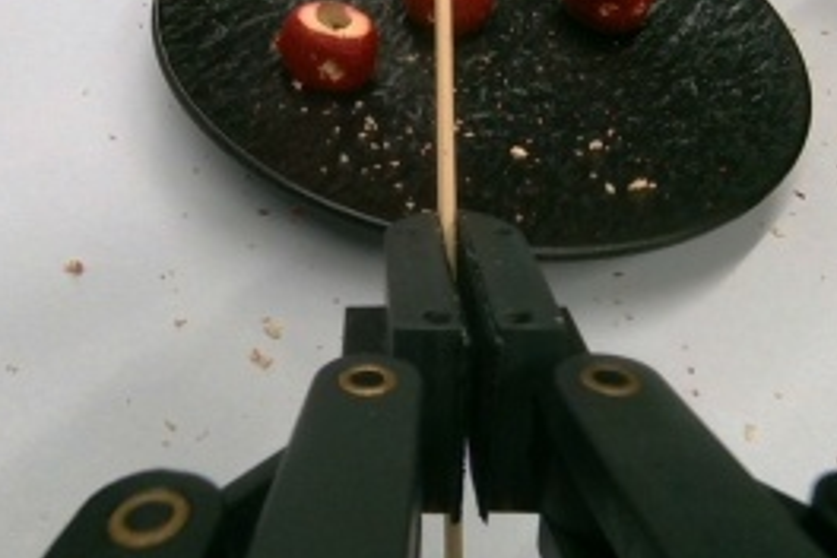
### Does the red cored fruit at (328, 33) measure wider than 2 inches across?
nope

